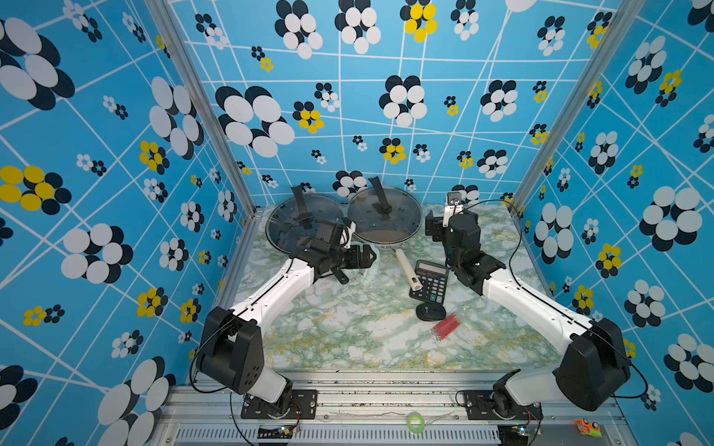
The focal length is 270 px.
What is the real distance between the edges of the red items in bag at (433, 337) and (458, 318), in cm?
10.4
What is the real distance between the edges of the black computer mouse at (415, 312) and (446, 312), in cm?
10.4
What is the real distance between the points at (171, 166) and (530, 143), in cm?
118.3
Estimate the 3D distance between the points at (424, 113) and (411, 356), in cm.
80.1
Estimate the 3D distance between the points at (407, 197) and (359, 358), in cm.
66.9
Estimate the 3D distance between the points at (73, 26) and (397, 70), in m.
0.733
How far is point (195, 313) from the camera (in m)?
0.887
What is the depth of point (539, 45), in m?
0.779
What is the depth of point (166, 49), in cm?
74.0
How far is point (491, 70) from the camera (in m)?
0.833
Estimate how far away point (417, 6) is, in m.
0.725
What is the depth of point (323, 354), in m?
0.841
